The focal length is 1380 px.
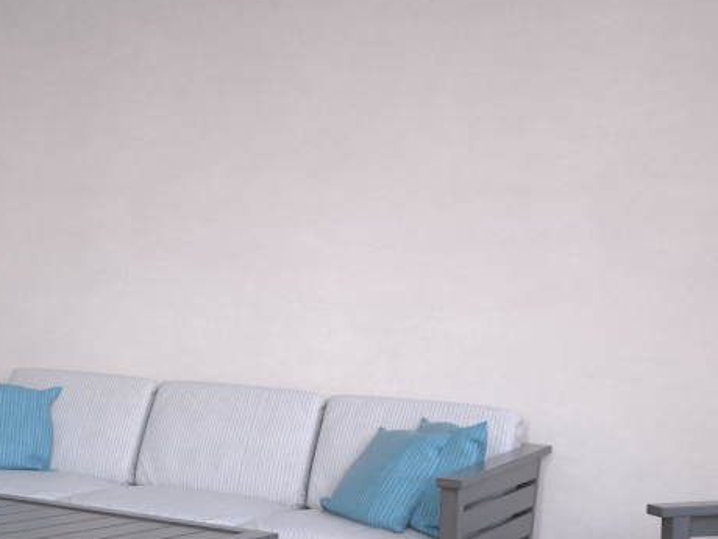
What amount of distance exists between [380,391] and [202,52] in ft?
4.75

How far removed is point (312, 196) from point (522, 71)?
33.6 inches

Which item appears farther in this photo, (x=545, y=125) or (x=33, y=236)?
(x=33, y=236)

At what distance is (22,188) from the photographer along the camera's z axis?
5481 mm

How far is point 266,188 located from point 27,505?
5.81 feet

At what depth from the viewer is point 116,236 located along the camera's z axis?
17.3 ft

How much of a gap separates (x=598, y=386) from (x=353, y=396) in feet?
2.57

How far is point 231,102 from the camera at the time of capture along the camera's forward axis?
5.10m

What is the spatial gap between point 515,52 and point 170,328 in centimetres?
162

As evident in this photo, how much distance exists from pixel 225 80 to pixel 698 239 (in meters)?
1.80

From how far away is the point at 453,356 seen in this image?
468 centimetres

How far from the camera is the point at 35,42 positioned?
5501 mm

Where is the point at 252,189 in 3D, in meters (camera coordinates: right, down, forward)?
(-0.39, -0.29, 5.04)

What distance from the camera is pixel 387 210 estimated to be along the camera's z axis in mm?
4811

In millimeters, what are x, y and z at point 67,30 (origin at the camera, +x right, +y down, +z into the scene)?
(-1163, -957, 5436)

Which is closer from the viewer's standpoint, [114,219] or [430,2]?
[430,2]

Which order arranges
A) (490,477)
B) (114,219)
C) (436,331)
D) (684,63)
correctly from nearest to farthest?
(490,477) → (684,63) → (436,331) → (114,219)

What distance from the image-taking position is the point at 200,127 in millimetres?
5150

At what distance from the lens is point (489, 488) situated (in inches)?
158

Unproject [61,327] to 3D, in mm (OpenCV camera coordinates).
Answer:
(-1165, 228, 5358)

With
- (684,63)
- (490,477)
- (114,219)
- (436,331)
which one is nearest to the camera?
(490,477)

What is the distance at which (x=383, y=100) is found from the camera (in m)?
4.84

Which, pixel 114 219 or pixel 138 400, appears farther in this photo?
pixel 114 219
